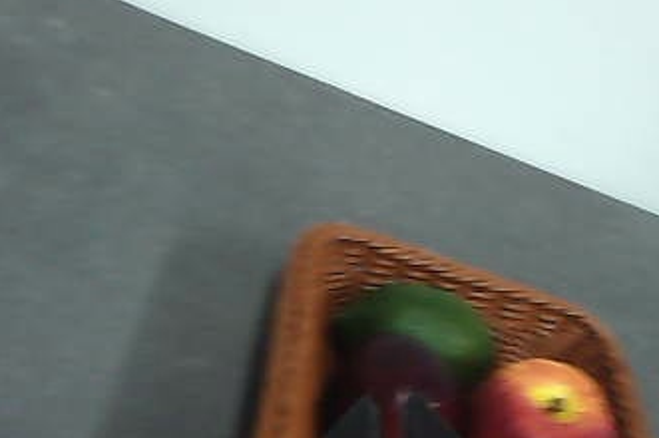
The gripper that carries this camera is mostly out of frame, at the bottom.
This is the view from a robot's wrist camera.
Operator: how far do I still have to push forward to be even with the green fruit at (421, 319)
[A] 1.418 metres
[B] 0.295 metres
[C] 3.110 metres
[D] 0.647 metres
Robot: B
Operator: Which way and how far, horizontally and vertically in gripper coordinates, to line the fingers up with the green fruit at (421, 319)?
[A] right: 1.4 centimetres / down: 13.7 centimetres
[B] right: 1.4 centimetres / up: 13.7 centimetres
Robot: A
